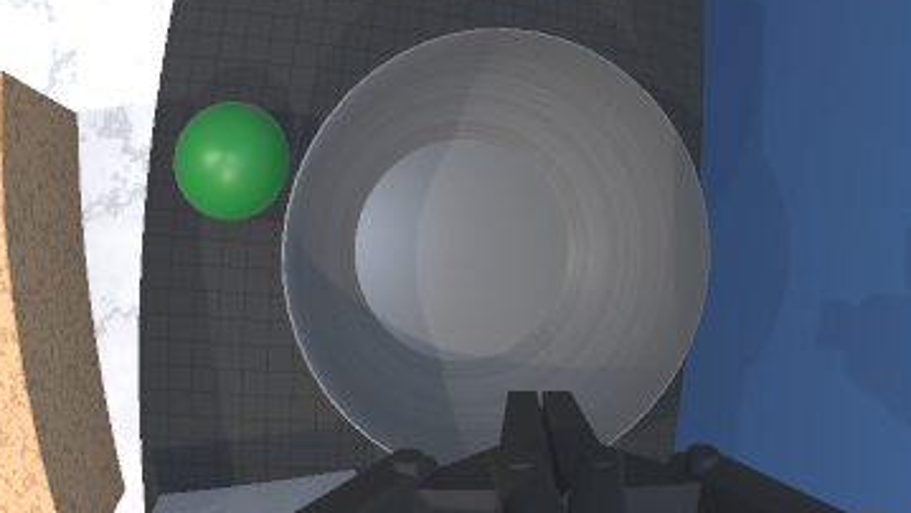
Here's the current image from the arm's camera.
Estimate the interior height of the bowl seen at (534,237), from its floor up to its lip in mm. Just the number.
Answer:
99
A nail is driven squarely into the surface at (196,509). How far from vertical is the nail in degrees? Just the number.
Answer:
90
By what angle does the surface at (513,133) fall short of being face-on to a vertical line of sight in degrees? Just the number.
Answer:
44
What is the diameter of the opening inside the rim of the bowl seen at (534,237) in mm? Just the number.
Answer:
233
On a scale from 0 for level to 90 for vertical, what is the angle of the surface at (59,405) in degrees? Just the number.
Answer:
90
